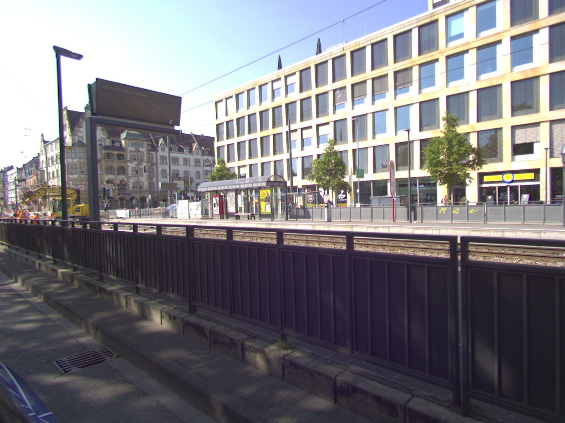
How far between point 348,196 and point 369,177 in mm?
3548

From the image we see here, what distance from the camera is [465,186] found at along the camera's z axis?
32.4 m

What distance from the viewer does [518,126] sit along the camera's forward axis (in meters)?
29.0

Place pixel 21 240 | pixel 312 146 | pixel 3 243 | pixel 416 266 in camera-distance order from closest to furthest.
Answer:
pixel 416 266 → pixel 21 240 → pixel 3 243 → pixel 312 146

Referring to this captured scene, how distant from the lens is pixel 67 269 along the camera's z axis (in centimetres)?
730

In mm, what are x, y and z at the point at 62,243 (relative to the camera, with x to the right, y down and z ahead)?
(-4490, 635, 7384)

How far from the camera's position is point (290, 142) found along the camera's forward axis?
41328mm

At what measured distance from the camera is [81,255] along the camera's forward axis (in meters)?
6.45

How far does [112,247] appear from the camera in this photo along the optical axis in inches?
214

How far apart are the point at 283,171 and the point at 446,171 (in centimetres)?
2543

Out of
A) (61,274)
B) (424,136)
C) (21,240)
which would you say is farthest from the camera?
(424,136)

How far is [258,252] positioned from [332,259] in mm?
2123

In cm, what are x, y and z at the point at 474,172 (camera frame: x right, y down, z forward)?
(1529, -303, 2749)

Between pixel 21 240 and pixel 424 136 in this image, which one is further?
pixel 424 136

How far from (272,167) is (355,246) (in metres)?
39.4

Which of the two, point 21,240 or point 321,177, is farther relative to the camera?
point 321,177

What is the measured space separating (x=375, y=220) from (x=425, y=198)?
38514mm

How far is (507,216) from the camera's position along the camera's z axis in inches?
573

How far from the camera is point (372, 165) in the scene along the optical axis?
129 ft

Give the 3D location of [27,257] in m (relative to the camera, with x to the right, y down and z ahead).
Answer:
(-6.76, 1.18, 9.61)

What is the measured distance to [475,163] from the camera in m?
26.9

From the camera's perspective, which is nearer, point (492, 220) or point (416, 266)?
point (416, 266)

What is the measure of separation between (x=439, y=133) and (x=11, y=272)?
34368mm
